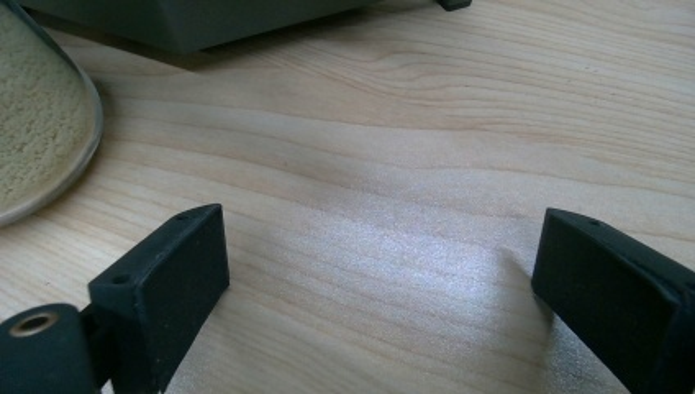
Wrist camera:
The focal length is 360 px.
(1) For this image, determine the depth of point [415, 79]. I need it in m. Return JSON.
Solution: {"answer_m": 0.106}
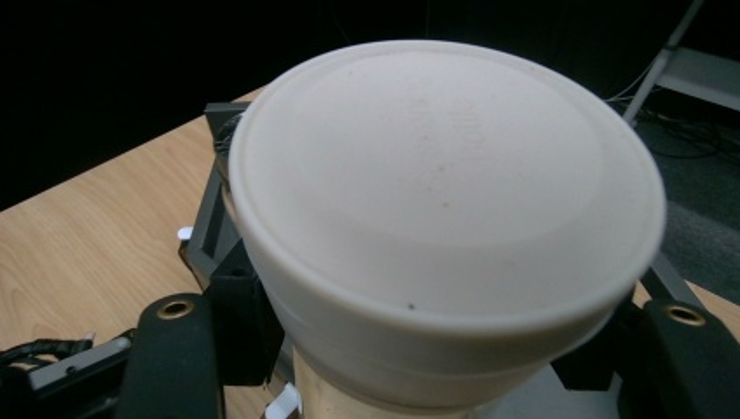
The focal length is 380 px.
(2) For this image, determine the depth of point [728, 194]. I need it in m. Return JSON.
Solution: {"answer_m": 1.515}
